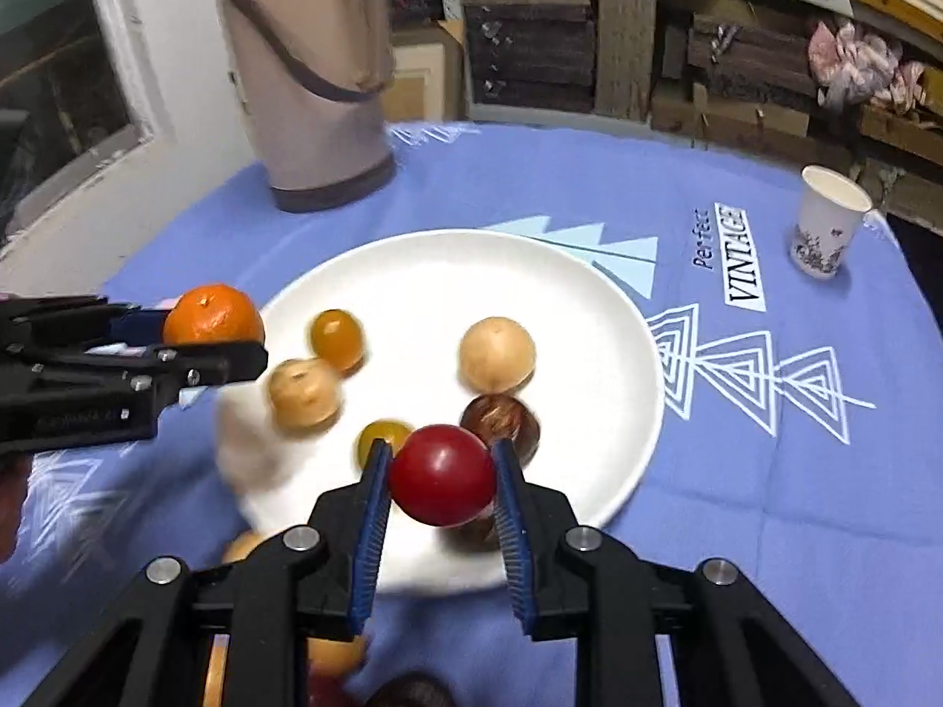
Q: Looking at the small red tomato at 444,473, how wide is it in cm? Tell me briefly.
A: About 2.7 cm across.
Q: what depth is the white oval plate at 415,292 at
I need it in cm. Tell me briefly.
A: It's 33.4 cm away.
Q: How far is the small red tomato at 444,473 away from the orange at 214,312 in cm? Tell me briefly.
A: I'd say 12.4 cm.
Q: For the log: distance between the tall beige thermos jug at 304,1 and the white oval plate at 415,292 in cm? Tell me briefly.
A: Roughly 31.1 cm in a straight line.
